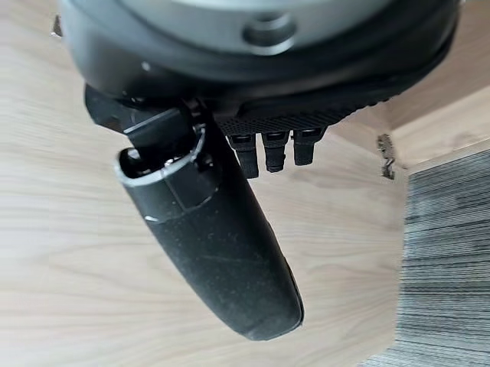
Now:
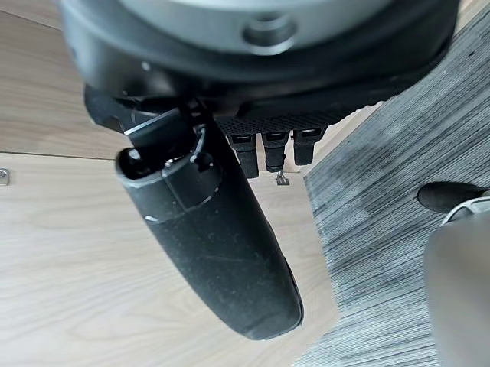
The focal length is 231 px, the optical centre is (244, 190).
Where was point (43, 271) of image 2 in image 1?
hidden
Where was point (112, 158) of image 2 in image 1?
hidden
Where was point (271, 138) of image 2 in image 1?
on the gripper
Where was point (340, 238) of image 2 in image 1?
[423, 260]
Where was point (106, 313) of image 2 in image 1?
hidden
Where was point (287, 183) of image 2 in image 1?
[392, 176]
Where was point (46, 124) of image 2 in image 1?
hidden
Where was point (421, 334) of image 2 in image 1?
out of view
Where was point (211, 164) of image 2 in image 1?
on the gripper
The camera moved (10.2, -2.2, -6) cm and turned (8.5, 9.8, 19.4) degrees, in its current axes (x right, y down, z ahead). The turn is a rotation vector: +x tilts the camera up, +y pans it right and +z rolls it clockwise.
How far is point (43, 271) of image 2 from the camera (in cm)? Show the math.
Same point in image 1: hidden, so can't triangulate
Depth ~ 26.1 cm
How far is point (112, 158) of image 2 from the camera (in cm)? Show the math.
Same point in image 1: hidden, so can't triangulate
Depth ~ 36.1 cm
